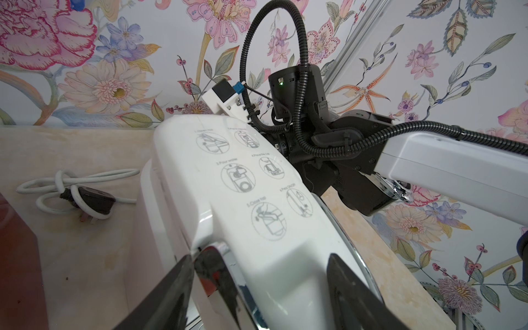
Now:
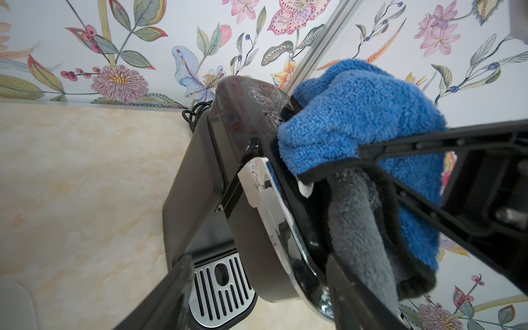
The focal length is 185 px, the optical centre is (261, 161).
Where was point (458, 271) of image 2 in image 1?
[465, 244]
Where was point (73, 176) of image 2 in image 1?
hidden
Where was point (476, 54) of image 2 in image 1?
[451, 75]
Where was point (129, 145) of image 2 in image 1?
hidden
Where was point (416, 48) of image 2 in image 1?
[408, 73]
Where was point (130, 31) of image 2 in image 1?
[211, 79]
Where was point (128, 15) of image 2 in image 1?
[212, 69]
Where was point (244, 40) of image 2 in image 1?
hidden
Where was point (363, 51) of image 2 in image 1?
[367, 77]
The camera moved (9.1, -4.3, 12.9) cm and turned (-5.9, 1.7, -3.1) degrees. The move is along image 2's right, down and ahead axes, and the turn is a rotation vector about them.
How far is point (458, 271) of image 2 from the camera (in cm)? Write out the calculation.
In image 1: (465, 244)
Lens distortion: small, but non-square pixels can throw off triangulation
Estimated depth ≈ 40.9 cm
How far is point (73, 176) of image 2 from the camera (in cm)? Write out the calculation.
In image 1: hidden, so can't triangulate
Estimated depth ≈ 26.2 cm
